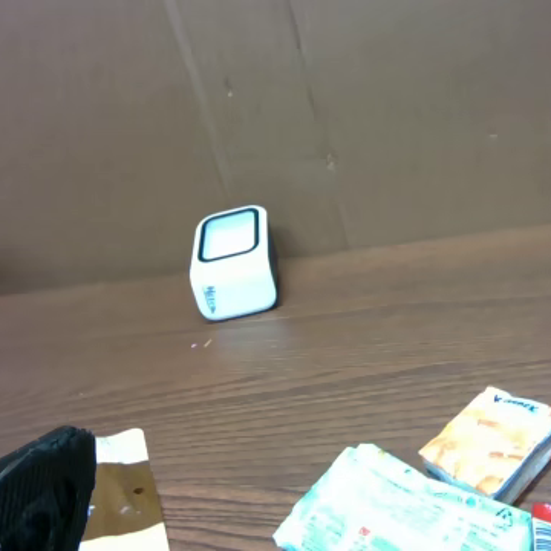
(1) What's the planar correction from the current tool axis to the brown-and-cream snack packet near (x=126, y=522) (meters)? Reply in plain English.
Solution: The alignment correction needed for the brown-and-cream snack packet near (x=126, y=522) in gripper coordinates is 0.136 meters left and 0.209 meters down.
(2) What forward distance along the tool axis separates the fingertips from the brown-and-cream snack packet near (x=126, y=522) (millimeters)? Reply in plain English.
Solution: The brown-and-cream snack packet near (x=126, y=522) lies ahead of the gripper tips, along the gripper axis, by 151 millimeters.
